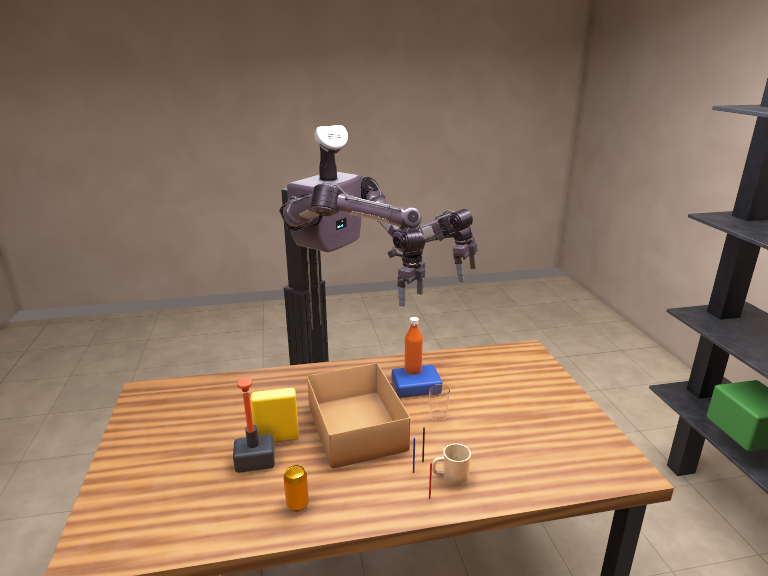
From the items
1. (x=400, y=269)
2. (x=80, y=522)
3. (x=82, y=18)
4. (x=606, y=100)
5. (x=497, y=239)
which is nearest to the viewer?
(x=80, y=522)

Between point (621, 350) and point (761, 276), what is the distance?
1023mm

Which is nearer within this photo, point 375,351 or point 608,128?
point 375,351

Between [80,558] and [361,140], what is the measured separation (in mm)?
3535

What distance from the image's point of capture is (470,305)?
14.489 feet

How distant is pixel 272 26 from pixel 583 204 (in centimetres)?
282.0

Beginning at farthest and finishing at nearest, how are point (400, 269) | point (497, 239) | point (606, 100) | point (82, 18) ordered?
1. point (497, 239)
2. point (606, 100)
3. point (82, 18)
4. point (400, 269)

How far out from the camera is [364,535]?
4.759 feet

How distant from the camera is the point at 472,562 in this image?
2222mm

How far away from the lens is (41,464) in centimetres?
275.1

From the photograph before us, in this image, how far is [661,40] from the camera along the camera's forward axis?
356.1 cm

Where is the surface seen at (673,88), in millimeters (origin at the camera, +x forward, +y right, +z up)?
(3490, 1835, 1265)

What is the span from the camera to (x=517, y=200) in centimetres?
480.9

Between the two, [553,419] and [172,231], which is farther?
[172,231]

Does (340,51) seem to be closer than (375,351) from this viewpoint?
No

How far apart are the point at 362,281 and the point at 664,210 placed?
240.7 centimetres

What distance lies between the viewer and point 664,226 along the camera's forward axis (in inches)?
144.66

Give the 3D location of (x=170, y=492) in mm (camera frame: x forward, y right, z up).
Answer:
(1592, -618, -592)

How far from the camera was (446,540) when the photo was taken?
2322mm

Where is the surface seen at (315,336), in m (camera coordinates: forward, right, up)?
(2.569, -0.320, -0.226)

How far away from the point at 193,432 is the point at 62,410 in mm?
1803

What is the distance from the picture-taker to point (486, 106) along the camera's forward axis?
4.429 meters

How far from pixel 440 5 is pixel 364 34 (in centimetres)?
60.4
